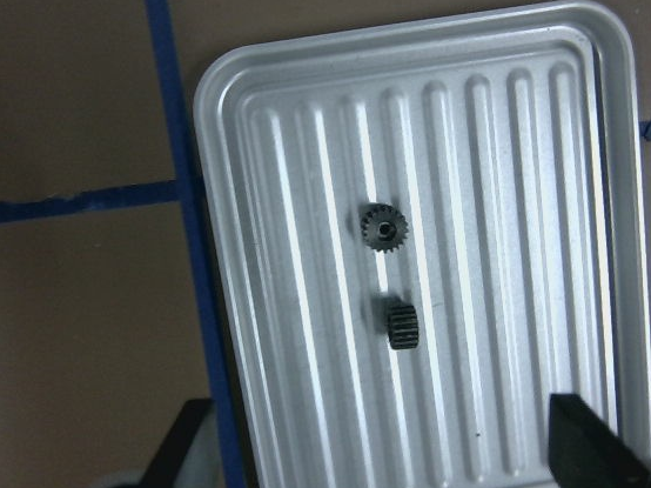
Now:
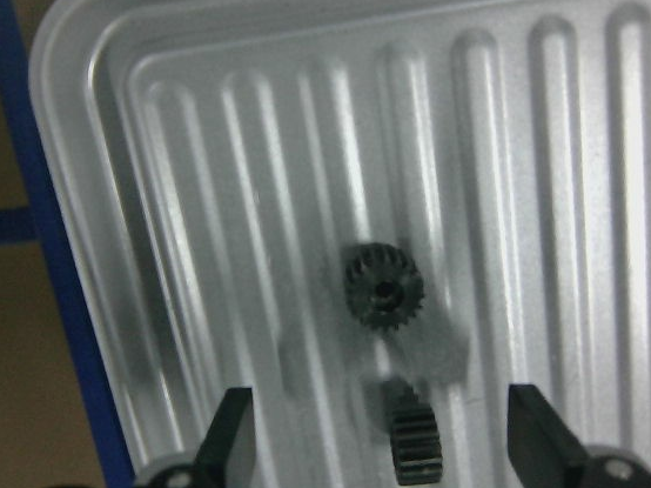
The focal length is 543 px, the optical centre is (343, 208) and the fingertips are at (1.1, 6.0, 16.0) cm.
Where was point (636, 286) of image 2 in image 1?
[531, 230]
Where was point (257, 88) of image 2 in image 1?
[314, 112]
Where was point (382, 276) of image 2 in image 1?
[384, 219]
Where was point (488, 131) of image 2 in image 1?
[443, 138]
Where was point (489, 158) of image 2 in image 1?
[444, 153]
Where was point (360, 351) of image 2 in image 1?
[369, 271]
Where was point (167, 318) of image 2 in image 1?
[254, 249]
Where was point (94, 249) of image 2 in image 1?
[219, 203]
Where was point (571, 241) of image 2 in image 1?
[492, 203]
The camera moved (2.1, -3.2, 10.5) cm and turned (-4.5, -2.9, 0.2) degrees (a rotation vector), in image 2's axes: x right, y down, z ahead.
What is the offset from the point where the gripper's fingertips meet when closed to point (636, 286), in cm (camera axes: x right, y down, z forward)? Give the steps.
In image 1: (531, 230)
Lens distortion: small
With the camera's turn undone = (531, 230) rotated by (4.5, 2.9, -0.2) degrees = (562, 187)
Shift in y = 187 - 286 = -99 px
Pixels from centre = 187 - 208 = -21 px
Depth = (focal length × move down - pixels from centre × move ahead) / shift = (543 × (-3.2) - (-21) × 10.5) / (-99) = (-1737.6 - (-220.5)) / (-99) = -1517.1 / (-99) = 15.3 cm
Right of the camera = (x - centre x) × depth / focal length = (636 - 343) × 15.3 / 543 = 8.3 cm
Down from the camera = (y - centre y) × depth / focal length = (286 - 208) × 15.3 / 543 = 2.2 cm
From the fingertips = (right, down, depth) - fingertips = (8.3, 2.2, 15.3) - (1.1, 6.0, 16.0) = (7.2, -3.8, -0.7) cm
If I closed now, would that point be between the fingertips? no
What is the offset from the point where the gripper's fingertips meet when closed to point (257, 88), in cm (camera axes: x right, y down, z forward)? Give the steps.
In image 1: (314, 112)
Lens distortion: small
With the camera's turn undone = (314, 112) rotated by (4.5, 2.9, -0.2) degrees = (341, 68)
Shift in x = 341 - 257 = 84 px
Pixels from centre = 341 - 343 = -2 px
Depth = (focal length × move right - pixels from centre × move ahead) / shift = (543 × 2.1 - (-2) × 10.5) / 84 = (1140.3 - (-21)) / 84 = 1161.3 / 84 = 13.8 cm
Right of the camera = (x - centre x) × depth / focal length = (257 - 343) × 13.8 / 543 = -2.2 cm
Down from the camera = (y - centre y) × depth / focal length = (88 - 208) × 13.8 / 543 = -3.0 cm
From the fingertips = (right, down, depth) - fingertips = (-2.2, -3.0, 13.8) - (1.1, 6.0, 16.0) = (-3.3, -9.0, -2.2) cm
If I closed now, would that point be between the fingertips? no
